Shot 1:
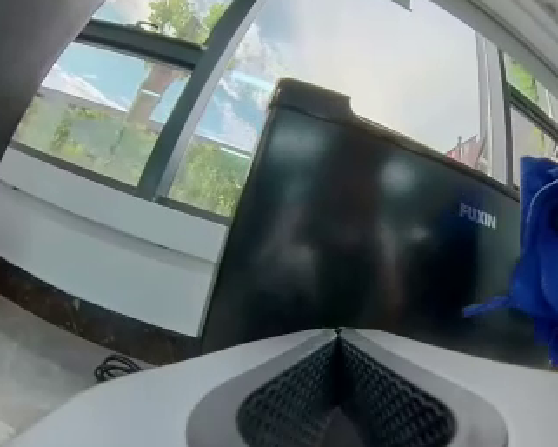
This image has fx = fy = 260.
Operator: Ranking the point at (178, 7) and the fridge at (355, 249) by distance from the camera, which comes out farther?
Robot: That would be the point at (178, 7).
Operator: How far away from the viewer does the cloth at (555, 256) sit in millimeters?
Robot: Roughly 134 mm from the viewpoint.
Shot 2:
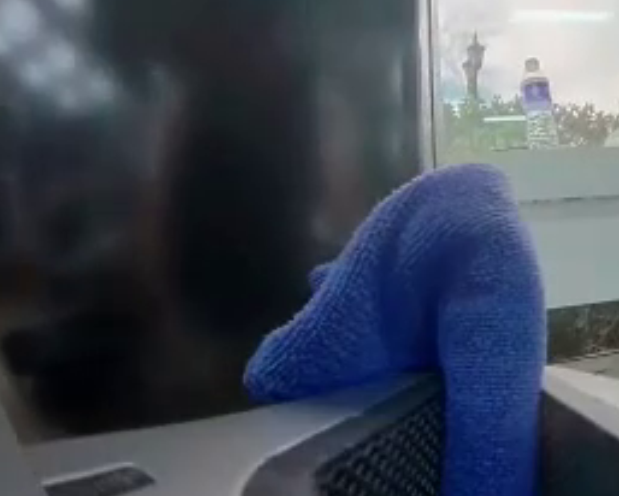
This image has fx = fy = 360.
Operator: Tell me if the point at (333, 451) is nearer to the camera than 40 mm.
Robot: No.
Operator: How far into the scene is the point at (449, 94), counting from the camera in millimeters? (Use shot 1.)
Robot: Around 1250 mm.
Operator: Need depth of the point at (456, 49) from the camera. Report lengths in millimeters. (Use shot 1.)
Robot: 1298 mm, roughly.
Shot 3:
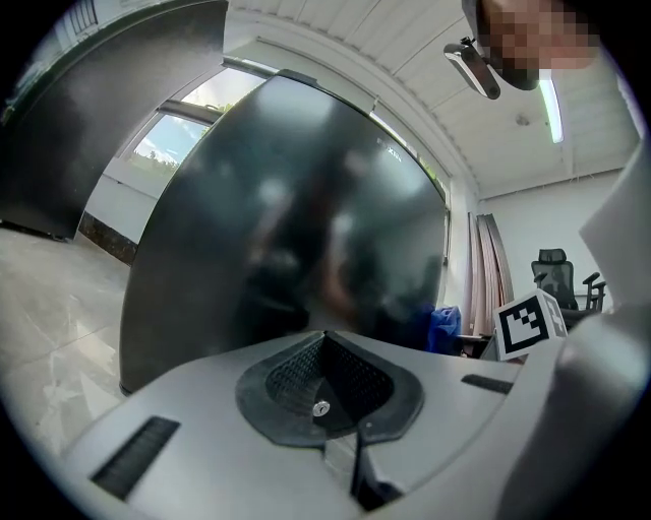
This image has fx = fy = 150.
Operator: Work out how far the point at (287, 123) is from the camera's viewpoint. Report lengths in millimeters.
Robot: Close to 134 mm.
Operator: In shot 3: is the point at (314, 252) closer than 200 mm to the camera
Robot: Yes.
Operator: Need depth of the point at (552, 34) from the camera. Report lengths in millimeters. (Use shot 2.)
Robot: Maybe 816 mm.
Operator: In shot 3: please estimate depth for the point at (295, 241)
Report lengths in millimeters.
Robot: Maybe 135 mm.
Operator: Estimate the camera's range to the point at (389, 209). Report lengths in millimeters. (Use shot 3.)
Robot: Somewhere near 187 mm.
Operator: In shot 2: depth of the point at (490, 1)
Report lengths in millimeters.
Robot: Around 880 mm.
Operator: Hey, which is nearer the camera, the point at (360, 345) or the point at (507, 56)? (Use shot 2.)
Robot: The point at (360, 345) is closest.
